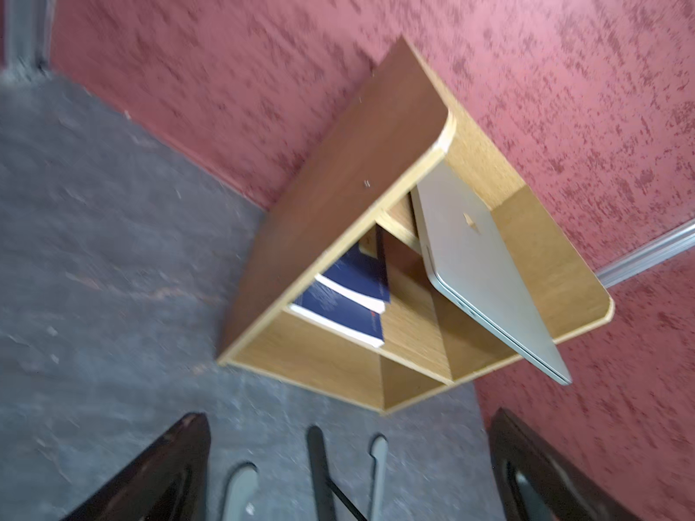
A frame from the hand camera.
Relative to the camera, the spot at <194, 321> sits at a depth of 16.6 inches.
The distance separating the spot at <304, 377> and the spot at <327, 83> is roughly 18.3 inches.
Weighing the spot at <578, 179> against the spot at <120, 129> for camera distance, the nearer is the spot at <120, 129>.
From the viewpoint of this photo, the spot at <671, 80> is 19.0 inches away.
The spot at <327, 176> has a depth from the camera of 14.1 inches.
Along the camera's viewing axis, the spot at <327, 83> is 19.9 inches out.
